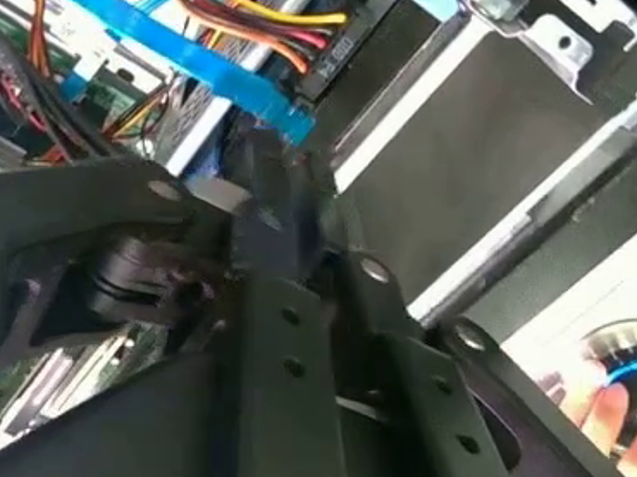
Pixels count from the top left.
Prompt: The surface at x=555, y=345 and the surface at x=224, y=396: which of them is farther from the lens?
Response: the surface at x=555, y=345

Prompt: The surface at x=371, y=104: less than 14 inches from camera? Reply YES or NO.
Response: YES

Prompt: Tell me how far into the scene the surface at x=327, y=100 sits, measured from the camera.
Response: 7.1 inches

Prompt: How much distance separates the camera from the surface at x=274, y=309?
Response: 3.6 inches

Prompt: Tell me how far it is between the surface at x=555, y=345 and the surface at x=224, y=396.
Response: 16.1 inches

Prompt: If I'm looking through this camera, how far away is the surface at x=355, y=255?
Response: 5.2 inches

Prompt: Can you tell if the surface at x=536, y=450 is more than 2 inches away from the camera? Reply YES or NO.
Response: YES

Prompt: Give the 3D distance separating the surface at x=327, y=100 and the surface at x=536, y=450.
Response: 4.1 inches

